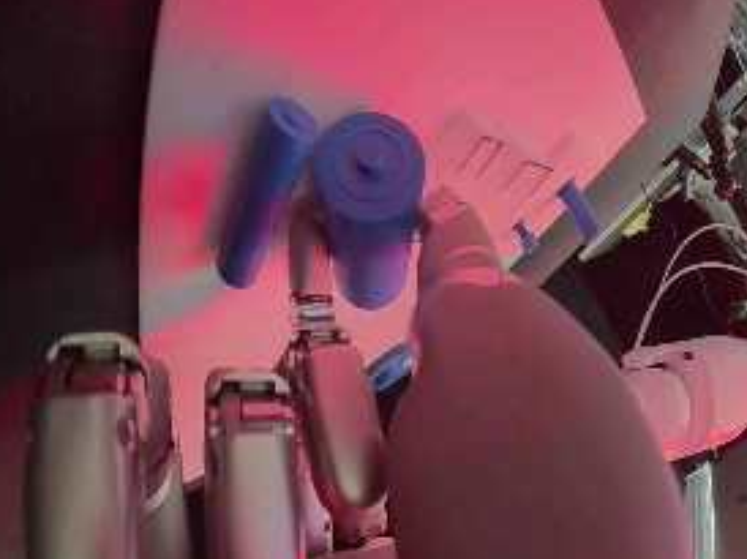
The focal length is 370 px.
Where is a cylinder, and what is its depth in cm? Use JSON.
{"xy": [284, 140], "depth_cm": 7.9}
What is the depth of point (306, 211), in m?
0.122
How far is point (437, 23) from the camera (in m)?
0.093
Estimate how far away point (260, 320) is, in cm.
16.7
